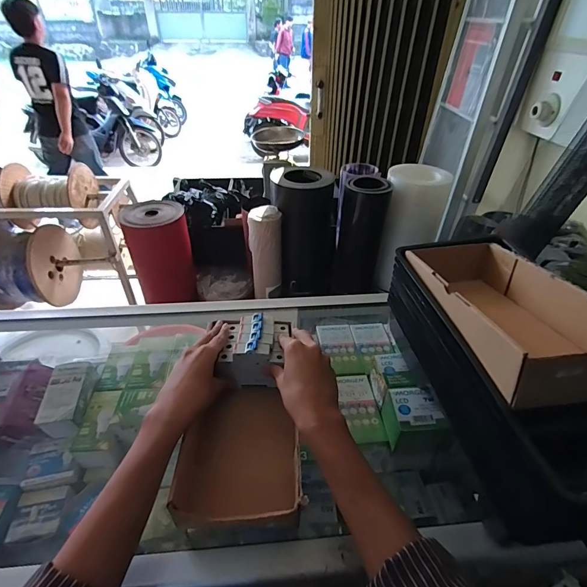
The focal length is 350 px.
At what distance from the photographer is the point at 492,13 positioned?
1420mm

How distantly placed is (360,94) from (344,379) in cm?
215.5

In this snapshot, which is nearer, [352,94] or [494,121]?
[494,121]

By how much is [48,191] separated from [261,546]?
168.5cm

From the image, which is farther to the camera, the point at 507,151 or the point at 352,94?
the point at 352,94

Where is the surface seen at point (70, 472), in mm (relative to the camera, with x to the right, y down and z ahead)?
(-321, 257, 491)

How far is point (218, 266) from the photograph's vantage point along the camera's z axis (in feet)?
6.081

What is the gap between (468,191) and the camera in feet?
5.472

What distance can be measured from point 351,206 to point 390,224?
0.208 meters

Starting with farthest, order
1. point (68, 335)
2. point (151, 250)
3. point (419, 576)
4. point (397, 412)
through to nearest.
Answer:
point (151, 250) > point (68, 335) > point (397, 412) > point (419, 576)

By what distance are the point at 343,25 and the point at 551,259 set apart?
1700 mm

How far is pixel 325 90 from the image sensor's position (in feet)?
6.922

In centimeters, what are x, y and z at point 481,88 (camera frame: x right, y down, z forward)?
(77.1, -83.9, 147.5)

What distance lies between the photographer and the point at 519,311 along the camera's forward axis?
428 mm

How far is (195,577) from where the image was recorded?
0.304 m

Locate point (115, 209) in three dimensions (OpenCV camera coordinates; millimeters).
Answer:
(-960, -451, 1887)

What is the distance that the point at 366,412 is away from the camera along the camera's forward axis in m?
0.510

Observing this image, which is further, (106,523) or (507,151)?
(507,151)

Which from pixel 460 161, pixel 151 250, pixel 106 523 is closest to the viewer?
pixel 106 523

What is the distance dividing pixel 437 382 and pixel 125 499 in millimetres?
326

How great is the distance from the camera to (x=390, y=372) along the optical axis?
0.498m

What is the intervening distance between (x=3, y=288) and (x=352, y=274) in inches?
57.21

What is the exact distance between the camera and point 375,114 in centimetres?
227.7
